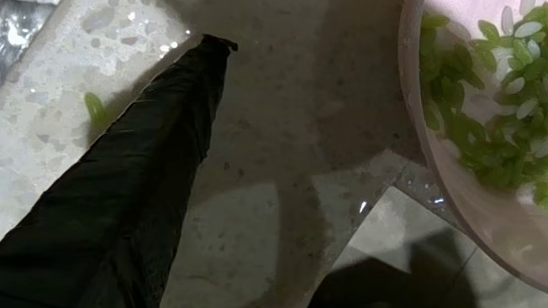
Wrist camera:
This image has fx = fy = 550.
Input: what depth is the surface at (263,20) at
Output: roughly 15.7 centimeters
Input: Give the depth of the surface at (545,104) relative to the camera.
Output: roughly 16.2 centimeters
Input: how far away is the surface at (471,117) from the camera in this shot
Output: roughly 16.3 centimeters
